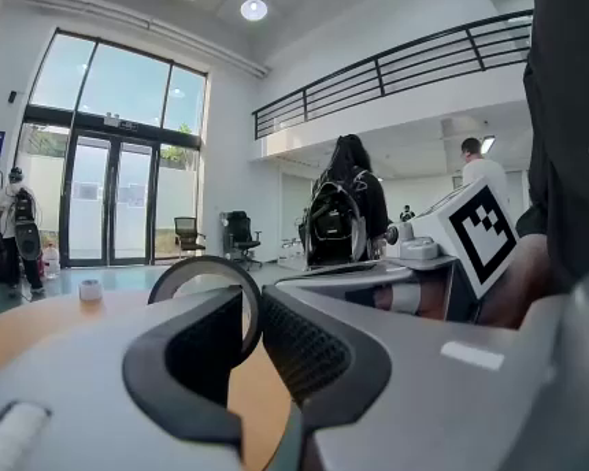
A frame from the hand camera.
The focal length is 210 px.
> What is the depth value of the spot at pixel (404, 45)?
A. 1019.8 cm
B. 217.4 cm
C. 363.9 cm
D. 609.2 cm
B.
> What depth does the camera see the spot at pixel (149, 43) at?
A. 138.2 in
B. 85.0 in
B.
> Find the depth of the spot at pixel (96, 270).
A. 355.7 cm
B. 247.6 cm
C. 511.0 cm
B.
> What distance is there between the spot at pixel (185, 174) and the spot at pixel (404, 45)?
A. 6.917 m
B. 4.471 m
B.
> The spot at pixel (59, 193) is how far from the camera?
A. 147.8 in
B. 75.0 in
B.
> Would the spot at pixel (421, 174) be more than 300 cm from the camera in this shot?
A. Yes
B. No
A.
